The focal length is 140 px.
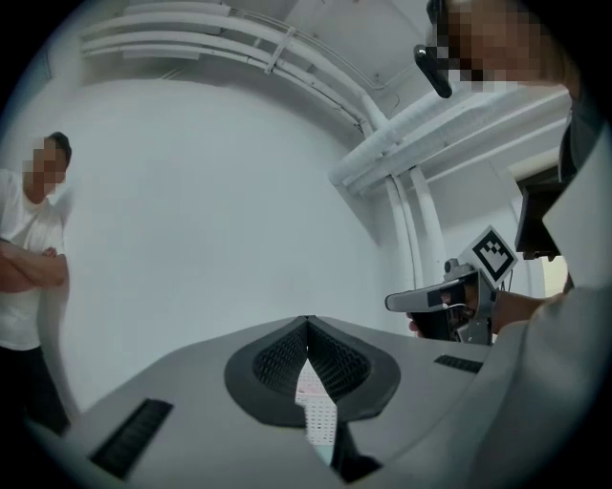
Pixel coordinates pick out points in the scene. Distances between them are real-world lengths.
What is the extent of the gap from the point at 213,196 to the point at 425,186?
1216 millimetres

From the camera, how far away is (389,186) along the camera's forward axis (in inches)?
37.66

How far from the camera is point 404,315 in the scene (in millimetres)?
930

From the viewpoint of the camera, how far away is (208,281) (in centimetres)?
48.5

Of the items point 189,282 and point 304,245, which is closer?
point 189,282

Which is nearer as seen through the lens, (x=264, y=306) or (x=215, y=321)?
(x=215, y=321)

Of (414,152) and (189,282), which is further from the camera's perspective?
(414,152)

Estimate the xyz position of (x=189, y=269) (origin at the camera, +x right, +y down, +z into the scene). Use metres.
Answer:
(-0.444, 0.093, 0.455)

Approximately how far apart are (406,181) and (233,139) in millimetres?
1173

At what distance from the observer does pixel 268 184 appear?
73.4 cm

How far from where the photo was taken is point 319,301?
0.740 meters

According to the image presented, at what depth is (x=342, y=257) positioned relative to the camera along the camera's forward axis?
915 millimetres

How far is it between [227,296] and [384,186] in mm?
1386

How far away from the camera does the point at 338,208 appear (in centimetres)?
101.6

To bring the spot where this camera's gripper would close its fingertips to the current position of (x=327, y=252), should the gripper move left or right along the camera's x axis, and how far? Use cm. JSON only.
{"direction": "right", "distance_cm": 11.3}

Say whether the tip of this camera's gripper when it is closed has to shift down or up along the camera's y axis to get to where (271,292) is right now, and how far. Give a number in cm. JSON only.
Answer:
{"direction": "down", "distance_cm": 15.7}

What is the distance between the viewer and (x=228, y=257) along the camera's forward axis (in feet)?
1.797

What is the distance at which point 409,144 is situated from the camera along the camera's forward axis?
68.6cm

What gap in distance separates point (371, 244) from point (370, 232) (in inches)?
4.15

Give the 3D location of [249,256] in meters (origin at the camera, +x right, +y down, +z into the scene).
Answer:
(-0.251, 0.048, 0.597)

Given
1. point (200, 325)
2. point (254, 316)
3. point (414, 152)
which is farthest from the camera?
point (414, 152)

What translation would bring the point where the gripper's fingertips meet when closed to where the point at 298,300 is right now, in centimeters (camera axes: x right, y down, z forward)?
(-4.8, 21.5, 56.5)

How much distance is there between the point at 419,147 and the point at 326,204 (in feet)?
2.355

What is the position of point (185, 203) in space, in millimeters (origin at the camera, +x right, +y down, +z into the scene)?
(-509, -175, 491)

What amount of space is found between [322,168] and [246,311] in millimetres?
1068

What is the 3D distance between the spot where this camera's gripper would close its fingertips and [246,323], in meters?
0.550

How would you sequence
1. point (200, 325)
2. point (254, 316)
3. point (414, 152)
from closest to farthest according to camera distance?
point (200, 325), point (254, 316), point (414, 152)
